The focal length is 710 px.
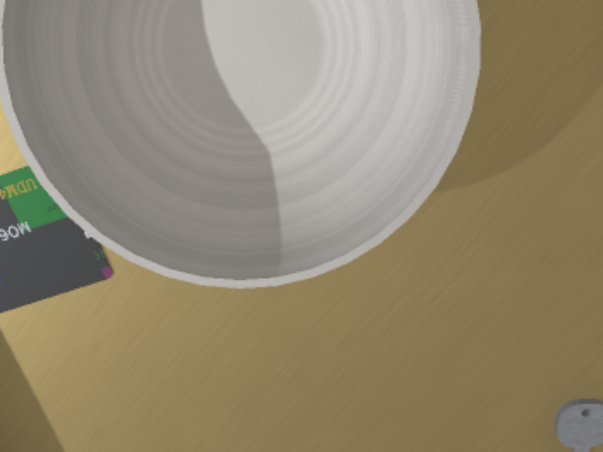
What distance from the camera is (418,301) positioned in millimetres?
296

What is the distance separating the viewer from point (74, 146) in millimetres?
233

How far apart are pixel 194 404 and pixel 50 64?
0.160m

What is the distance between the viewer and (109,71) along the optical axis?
246 millimetres

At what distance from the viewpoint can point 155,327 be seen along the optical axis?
29.6 cm

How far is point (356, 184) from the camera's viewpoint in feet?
0.815

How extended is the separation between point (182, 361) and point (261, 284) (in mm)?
91

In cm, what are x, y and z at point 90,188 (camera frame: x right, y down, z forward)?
(-7.0, -1.3, 23.2)

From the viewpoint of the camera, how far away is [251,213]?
0.256m

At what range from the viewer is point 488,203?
281 mm

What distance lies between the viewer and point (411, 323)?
0.983 feet

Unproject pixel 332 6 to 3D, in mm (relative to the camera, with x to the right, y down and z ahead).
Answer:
(11, -76, 248)

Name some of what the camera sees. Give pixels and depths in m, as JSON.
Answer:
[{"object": "key", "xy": [583, 432], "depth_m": 0.318}, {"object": "bowl", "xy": [236, 78], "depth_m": 0.257}]
